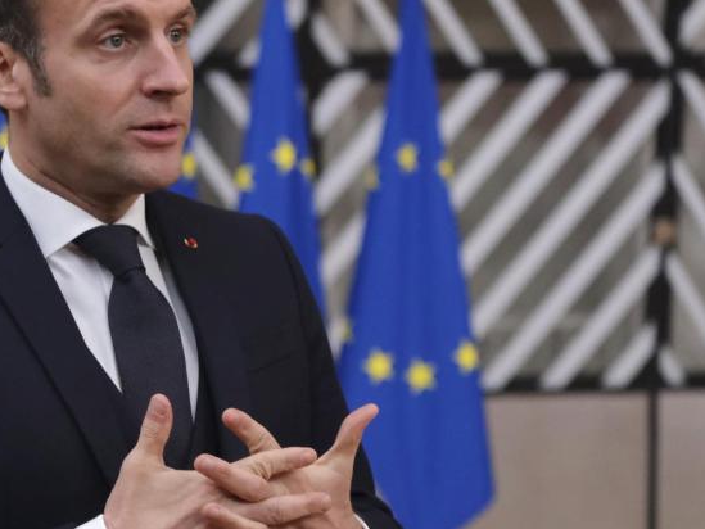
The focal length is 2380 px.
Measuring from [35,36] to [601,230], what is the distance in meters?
5.70

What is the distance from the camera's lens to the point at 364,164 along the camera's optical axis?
7.55 meters

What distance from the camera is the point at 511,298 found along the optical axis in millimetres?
7776

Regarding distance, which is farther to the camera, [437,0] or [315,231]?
[437,0]

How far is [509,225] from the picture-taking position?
776 centimetres

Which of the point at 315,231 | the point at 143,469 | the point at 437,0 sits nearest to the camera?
the point at 143,469

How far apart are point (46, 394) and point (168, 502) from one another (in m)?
0.16

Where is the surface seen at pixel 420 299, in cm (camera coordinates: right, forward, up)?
(18, 641, -10)

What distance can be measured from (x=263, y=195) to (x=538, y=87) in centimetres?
168

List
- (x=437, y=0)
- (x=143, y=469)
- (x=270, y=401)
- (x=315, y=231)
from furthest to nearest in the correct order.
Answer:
(x=437, y=0) > (x=315, y=231) > (x=270, y=401) > (x=143, y=469)

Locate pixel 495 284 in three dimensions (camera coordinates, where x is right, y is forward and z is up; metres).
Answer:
(0.46, 7.79, -0.06)

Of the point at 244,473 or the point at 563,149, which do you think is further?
the point at 563,149

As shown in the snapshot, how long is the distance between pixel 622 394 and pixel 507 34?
1239 mm

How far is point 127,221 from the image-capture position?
2.36m

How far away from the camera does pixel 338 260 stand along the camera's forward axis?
24.9ft

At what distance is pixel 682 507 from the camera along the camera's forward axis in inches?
310

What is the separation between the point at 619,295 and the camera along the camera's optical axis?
25.7ft

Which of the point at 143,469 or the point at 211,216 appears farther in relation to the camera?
the point at 211,216

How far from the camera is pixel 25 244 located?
2236 millimetres

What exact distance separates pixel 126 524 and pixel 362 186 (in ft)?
18.6

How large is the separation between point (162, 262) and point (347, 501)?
37 cm

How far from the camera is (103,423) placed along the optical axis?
6.87ft

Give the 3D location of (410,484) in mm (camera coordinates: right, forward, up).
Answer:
(155, 6394, -591)
